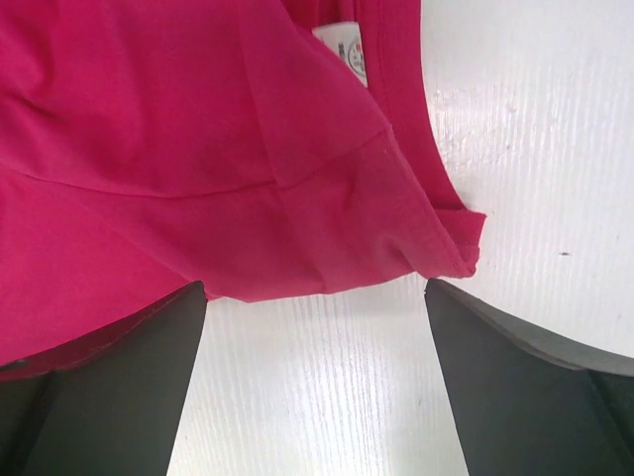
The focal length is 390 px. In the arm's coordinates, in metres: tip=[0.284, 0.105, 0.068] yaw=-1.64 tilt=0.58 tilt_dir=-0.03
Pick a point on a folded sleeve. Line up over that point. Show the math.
Folded sleeve: pixel (199, 129)
Spot straight below the gripper: (318, 248)
Error right in the picture: about -0.057 m
Error up in the picture: about 0.058 m
Picture right, in the arm's axes = (cos(yaw), sin(yaw)) = (cos(-1.64), sin(-1.64)) = (-0.069, -0.998)
Picture up, in the arm's axes = (-sin(yaw), cos(yaw)) = (0.998, -0.069)
Move = error right * picture right + error up * picture up = -0.057 * (-0.069, -0.998) + 0.058 * (0.998, -0.069) = (0.062, 0.053) m
New position = tip + move = (0.284, 0.105) + (0.062, 0.053) = (0.346, 0.158) m
Distance to move = sqrt(0.062^2 + 0.053^2) = 0.082 m
Lined up to begin with (within 0.02 m)? 0.082 >= 0.02, so no
